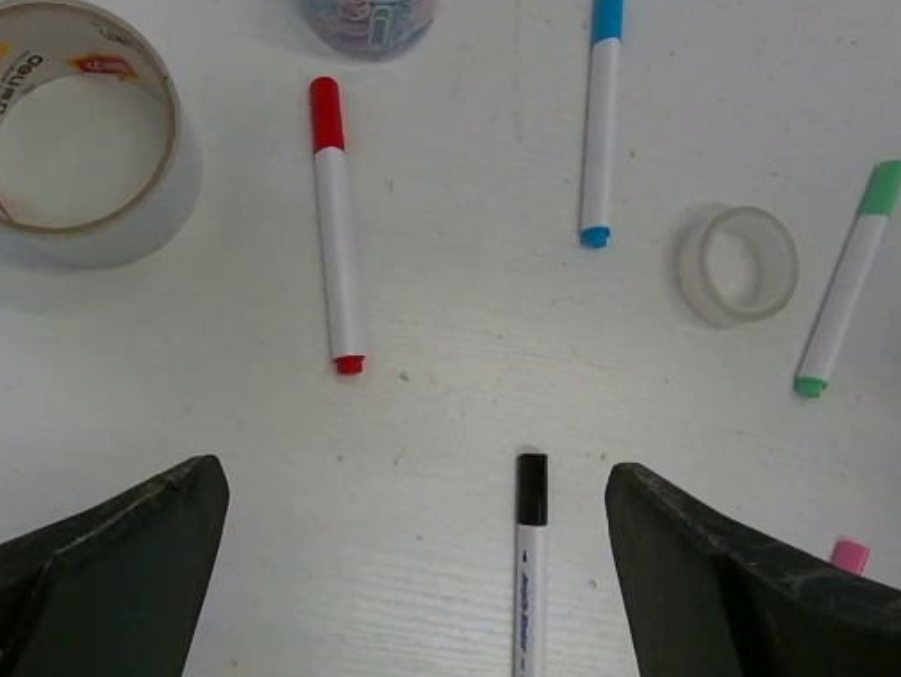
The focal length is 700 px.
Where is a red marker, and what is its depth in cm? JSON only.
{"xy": [334, 193], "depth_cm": 28.7}
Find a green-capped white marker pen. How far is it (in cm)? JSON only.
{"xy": [885, 184], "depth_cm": 33.2}
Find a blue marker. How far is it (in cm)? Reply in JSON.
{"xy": [596, 104], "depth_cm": 31.0}
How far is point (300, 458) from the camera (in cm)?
28.9
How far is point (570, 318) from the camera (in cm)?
31.0
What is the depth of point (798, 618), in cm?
7.1
